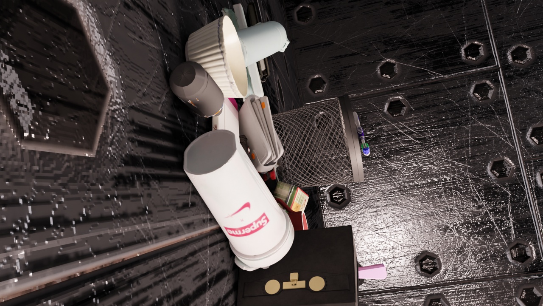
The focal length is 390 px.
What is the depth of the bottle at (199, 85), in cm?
49.2
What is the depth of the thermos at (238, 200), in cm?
51.9
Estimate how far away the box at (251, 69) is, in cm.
84.3
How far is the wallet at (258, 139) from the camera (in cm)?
64.2
